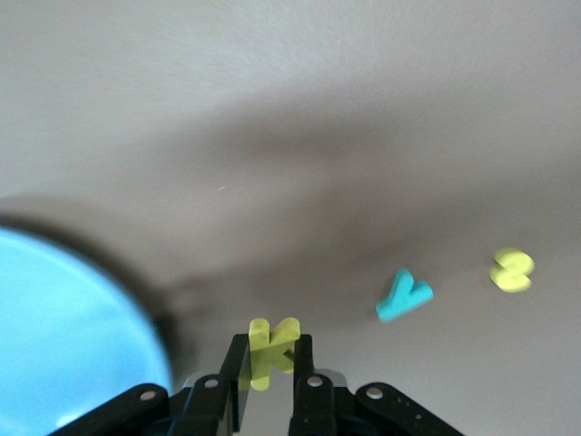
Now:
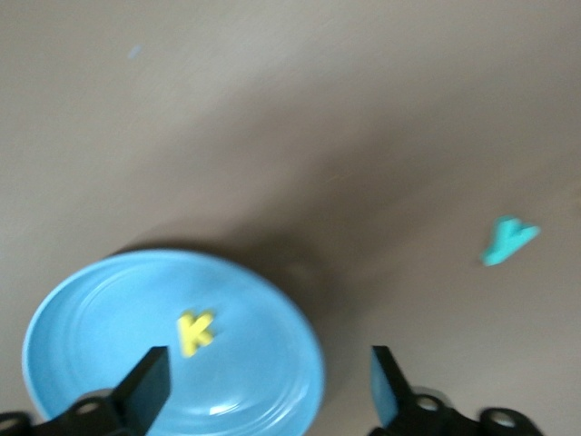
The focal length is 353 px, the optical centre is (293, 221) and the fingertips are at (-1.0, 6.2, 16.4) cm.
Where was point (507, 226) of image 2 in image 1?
[407, 281]
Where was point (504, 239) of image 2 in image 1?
[400, 294]
